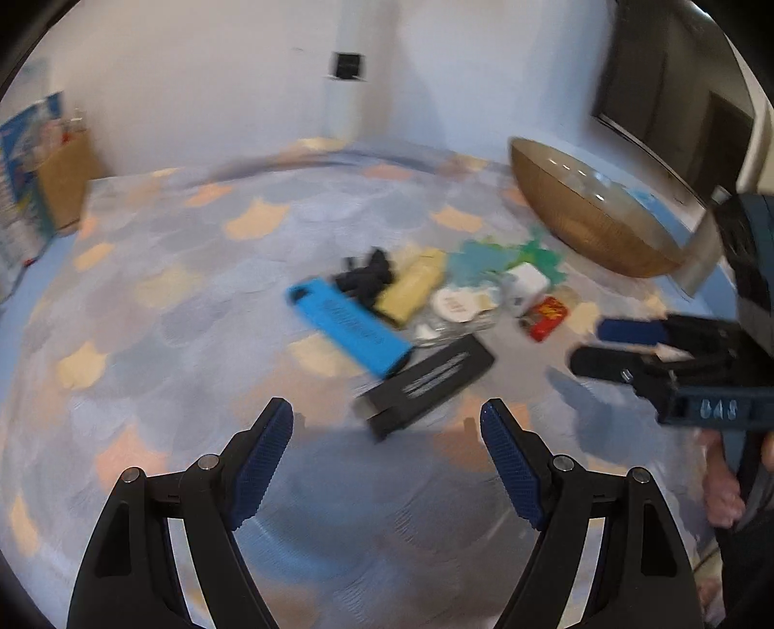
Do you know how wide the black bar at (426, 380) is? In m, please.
0.024 meters
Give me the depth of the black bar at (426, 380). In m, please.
0.144 meters
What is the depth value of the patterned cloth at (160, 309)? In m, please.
0.159 meters
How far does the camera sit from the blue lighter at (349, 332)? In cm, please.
15.7 centimeters
